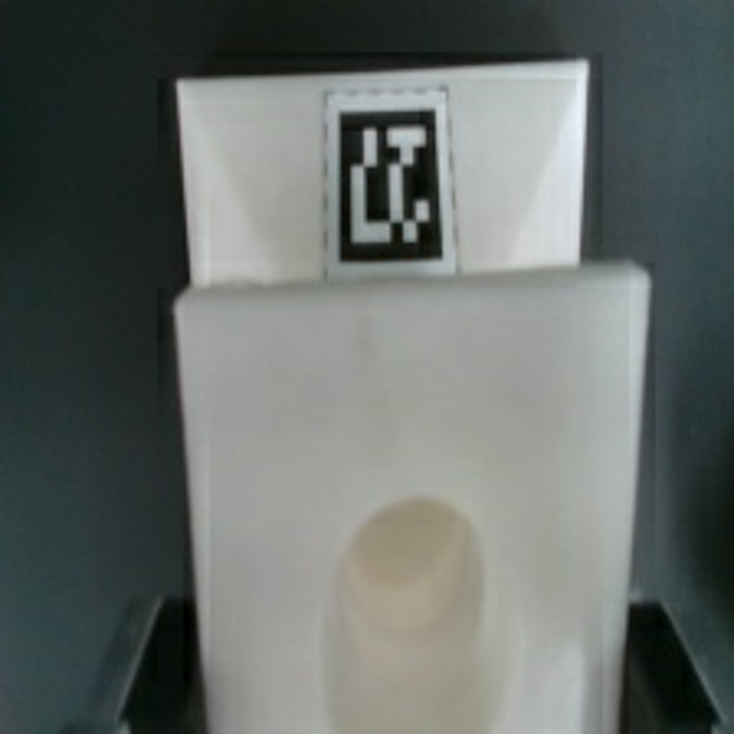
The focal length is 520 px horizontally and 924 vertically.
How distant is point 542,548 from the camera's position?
6.8 centimetres

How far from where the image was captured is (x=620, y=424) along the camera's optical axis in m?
0.065

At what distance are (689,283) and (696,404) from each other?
1.8 cm

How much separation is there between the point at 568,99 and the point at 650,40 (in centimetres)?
2.6

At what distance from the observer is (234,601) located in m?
0.066

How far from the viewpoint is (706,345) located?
0.130 metres

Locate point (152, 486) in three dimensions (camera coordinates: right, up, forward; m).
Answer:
(-0.056, -0.018, 0.133)

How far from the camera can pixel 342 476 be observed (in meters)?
0.066

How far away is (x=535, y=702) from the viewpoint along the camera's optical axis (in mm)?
72

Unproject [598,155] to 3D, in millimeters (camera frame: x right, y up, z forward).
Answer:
(53, 27, 122)

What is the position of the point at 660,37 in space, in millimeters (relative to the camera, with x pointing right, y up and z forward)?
(66, 42, 119)

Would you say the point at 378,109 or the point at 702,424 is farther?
the point at 702,424

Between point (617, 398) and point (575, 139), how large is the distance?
5.4cm

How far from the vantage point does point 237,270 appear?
0.362 feet

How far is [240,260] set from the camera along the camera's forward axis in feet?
0.362

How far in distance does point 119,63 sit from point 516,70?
0.287 feet

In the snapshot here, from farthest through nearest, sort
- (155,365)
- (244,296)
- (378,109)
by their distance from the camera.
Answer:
(155,365)
(378,109)
(244,296)

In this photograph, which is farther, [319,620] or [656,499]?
[656,499]

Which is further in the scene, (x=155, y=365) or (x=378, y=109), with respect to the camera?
(x=155, y=365)

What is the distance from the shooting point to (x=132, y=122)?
0.389ft

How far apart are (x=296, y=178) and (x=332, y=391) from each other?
0.169 feet

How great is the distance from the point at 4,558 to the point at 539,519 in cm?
13.6

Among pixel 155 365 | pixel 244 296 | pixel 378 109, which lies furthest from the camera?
pixel 155 365
